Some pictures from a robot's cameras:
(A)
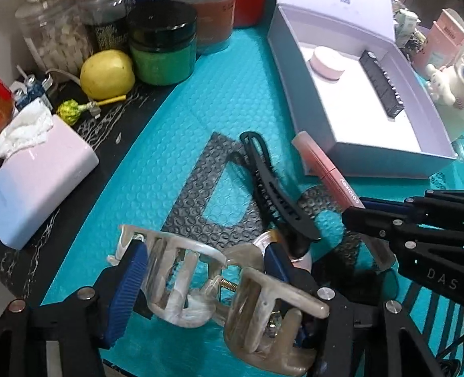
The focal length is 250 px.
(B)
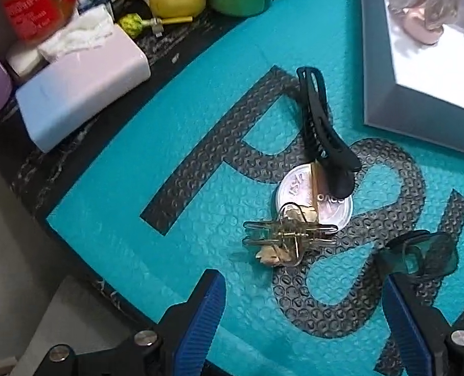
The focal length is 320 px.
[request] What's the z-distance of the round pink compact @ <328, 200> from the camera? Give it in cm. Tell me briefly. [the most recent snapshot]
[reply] About 21.4 cm from the camera.
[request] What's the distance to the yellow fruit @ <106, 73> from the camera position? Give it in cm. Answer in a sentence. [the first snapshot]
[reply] The camera is 19.3 cm from the yellow fruit @ <106, 73>.
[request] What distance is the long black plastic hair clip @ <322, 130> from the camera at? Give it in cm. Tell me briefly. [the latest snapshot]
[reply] About 22.4 cm from the camera.
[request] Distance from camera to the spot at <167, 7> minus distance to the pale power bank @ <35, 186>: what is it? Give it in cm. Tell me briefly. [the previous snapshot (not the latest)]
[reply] By about 4.3 cm.
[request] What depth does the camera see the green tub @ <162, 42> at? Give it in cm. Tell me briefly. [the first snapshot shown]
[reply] Roughly 19.5 cm from the viewpoint.
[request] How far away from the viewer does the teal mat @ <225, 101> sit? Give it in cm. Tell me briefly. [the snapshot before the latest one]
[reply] 24.9 cm or so.
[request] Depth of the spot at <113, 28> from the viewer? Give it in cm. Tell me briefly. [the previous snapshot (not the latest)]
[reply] Estimated at 18.9 cm.
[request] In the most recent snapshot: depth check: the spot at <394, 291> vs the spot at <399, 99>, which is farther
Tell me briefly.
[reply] Probably the spot at <399, 99>.
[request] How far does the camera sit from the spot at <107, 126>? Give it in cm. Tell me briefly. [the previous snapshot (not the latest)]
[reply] Roughly 22.1 cm from the viewpoint.
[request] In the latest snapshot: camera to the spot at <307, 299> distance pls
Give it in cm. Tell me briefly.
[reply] Estimated at 20.0 cm.
